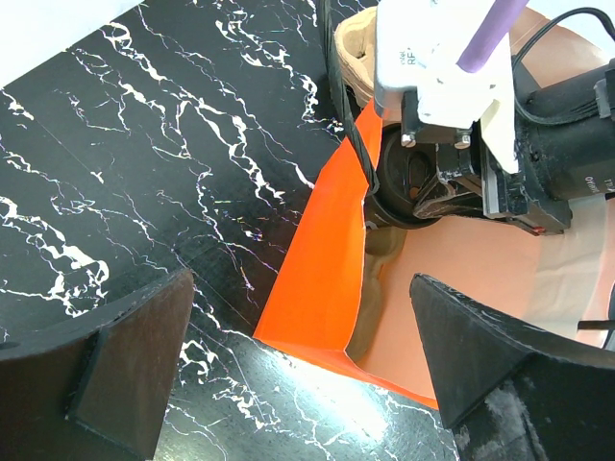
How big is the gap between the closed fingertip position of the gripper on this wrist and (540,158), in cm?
11.9

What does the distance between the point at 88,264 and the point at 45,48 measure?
0.761 ft

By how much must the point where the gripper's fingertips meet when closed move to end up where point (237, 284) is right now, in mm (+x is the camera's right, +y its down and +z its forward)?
(-72, 34, 243)

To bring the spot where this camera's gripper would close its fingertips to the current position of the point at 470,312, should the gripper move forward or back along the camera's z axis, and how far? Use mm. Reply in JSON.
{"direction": "back", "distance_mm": 47}

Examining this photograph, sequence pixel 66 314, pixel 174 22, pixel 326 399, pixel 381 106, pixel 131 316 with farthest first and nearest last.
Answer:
pixel 174 22
pixel 326 399
pixel 66 314
pixel 381 106
pixel 131 316

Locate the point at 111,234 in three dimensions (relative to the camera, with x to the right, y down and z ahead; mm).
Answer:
(-197, 1, 373)

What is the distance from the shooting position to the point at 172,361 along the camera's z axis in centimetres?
12.6

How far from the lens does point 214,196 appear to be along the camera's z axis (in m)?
0.408

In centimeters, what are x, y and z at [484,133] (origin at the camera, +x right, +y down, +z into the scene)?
(7.1, -4.1, 15.0)

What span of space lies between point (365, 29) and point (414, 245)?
10.38 inches

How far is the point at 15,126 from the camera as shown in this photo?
1.223 feet

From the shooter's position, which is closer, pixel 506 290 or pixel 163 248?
pixel 506 290

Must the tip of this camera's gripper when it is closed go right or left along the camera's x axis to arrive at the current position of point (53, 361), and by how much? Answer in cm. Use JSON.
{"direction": "left", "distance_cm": 4.4}

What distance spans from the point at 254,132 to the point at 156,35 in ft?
0.530

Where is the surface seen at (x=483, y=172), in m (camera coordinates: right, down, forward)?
(0.079, -0.028, 0.168)

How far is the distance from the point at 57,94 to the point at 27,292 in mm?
206

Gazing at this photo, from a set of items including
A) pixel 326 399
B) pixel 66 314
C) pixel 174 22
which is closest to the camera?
pixel 66 314

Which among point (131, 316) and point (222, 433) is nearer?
point (131, 316)

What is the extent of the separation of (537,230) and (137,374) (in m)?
0.210

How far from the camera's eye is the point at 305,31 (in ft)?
1.602

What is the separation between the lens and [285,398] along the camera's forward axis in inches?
14.92

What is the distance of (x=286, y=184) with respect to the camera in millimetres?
432

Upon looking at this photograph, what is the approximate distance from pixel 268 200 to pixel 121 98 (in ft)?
0.639

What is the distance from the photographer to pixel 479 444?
0.093 meters

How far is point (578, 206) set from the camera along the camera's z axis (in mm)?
222

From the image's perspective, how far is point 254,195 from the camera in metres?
0.420

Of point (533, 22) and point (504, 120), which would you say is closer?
point (504, 120)
